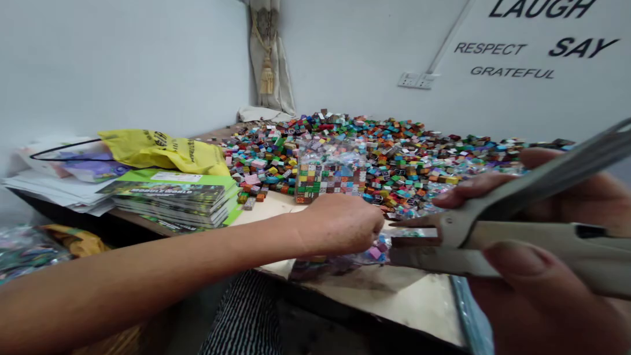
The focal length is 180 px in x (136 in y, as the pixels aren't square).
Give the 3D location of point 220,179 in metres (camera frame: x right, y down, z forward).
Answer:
(-0.260, 0.006, 0.473)

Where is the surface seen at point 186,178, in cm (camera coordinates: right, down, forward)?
(-34.2, 0.3, 45.1)

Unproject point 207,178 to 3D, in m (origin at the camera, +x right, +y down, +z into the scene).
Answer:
(-0.289, 0.005, 0.462)

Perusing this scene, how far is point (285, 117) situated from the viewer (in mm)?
1277

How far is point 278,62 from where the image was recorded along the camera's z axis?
1076mm

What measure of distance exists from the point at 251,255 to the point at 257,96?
1413 millimetres

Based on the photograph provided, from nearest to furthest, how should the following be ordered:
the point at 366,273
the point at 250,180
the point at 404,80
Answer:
the point at 366,273, the point at 250,180, the point at 404,80

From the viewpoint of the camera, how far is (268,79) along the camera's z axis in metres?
1.102

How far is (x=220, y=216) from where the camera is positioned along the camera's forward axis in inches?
16.38

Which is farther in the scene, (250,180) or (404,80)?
(404,80)

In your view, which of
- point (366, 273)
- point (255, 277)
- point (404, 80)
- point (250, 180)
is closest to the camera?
point (366, 273)

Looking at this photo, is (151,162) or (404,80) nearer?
(151,162)

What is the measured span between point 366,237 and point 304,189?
35.1 centimetres

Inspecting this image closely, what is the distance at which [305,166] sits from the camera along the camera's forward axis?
50.4cm

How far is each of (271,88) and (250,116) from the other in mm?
281

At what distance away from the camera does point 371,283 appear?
33.8 cm

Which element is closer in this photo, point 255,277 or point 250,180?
point 255,277

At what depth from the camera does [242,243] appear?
0.444 ft

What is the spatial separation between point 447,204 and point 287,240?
0.122 meters

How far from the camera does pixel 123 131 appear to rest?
0.452 metres

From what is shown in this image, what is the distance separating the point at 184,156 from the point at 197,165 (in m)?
0.047

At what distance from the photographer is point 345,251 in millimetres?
163

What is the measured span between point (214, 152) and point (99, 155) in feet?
0.957
